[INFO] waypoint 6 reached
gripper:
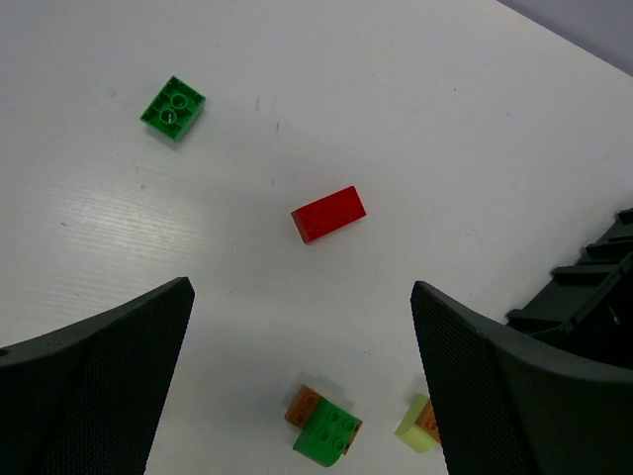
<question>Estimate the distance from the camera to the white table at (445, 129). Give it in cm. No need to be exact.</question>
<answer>44</answer>
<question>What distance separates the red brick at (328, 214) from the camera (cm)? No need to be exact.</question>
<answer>35</answer>
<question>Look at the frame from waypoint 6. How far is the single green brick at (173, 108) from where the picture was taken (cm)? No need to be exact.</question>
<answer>32</answer>
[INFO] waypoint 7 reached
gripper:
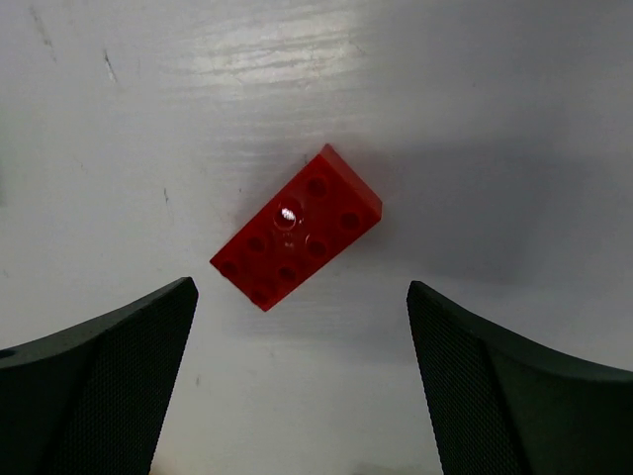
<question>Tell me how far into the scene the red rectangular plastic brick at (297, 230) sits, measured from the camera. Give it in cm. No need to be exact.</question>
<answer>14</answer>
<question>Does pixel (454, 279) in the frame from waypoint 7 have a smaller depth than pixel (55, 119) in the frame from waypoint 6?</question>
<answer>yes</answer>
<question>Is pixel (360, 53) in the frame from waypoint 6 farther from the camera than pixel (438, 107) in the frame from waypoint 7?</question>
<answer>yes</answer>
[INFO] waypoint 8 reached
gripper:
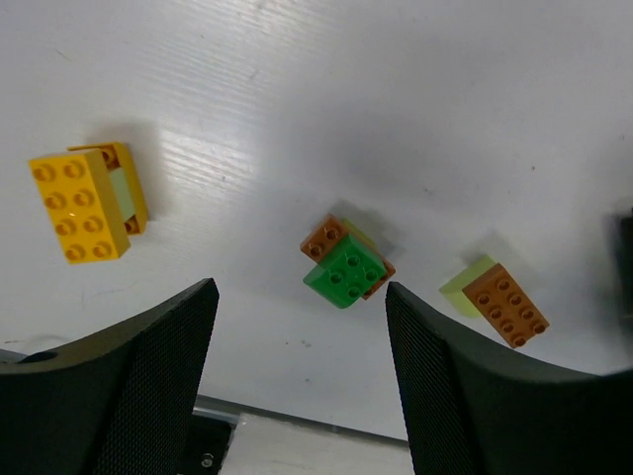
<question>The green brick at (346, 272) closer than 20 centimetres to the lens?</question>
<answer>no</answer>
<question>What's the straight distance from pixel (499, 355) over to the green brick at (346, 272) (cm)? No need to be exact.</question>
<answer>17</answer>
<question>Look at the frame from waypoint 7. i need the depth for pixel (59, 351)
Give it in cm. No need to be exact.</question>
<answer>8</answer>
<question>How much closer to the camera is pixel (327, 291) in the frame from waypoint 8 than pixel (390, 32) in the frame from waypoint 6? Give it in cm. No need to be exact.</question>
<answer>17</answer>
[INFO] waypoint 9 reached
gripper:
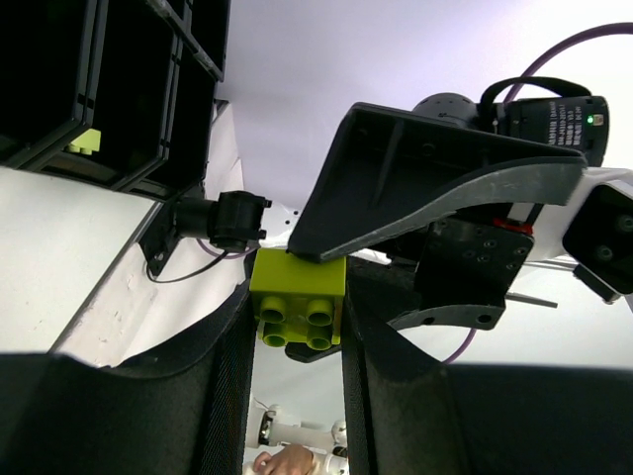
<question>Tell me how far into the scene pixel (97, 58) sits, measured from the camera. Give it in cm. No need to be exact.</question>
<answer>29</answer>
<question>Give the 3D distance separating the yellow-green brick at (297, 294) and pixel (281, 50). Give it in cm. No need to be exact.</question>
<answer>66</answer>
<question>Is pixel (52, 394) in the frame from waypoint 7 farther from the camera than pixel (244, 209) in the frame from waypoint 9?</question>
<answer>no</answer>
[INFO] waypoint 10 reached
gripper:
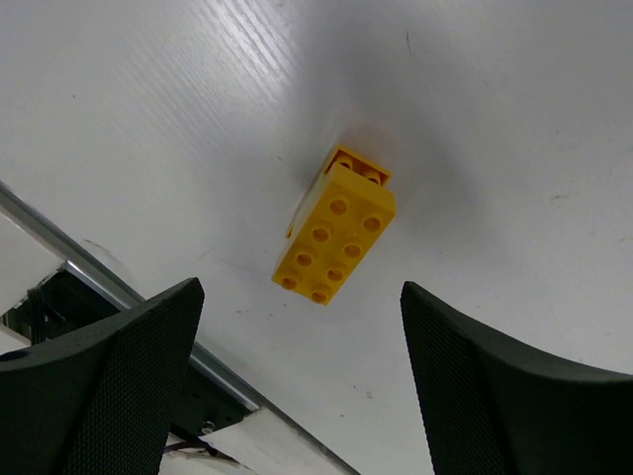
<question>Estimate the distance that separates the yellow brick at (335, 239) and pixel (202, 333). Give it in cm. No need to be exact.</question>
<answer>18</answer>
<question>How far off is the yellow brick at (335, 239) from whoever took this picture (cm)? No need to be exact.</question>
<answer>17</answer>
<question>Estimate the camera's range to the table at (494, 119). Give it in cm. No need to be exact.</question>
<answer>19</answer>
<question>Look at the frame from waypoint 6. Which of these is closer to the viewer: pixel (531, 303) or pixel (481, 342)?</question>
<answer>pixel (481, 342)</answer>
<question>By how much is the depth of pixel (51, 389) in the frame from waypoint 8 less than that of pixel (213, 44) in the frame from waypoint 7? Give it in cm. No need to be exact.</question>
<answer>8</answer>
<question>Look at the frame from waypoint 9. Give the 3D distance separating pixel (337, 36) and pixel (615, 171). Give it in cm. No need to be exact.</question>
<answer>58</answer>
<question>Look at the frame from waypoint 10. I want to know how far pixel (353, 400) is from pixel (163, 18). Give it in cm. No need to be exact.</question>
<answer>31</answer>
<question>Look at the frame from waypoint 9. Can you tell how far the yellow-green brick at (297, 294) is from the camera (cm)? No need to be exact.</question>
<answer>12</answer>
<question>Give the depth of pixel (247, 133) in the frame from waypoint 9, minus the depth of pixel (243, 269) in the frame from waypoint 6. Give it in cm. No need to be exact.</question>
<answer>47</answer>
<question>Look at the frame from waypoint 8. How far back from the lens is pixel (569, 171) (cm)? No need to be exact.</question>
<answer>28</answer>
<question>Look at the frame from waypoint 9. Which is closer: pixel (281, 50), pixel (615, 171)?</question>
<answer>pixel (615, 171)</answer>
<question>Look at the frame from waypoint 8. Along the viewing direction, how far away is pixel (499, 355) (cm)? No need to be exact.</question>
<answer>8</answer>
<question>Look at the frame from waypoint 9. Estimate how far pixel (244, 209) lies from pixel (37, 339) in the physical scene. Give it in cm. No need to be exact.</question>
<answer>29</answer>
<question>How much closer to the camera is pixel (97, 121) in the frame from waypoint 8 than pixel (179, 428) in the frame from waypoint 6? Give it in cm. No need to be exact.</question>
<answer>6</answer>
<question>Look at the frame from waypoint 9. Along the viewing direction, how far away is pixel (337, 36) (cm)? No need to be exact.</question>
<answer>65</answer>
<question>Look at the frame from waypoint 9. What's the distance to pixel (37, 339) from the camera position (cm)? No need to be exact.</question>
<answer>36</answer>
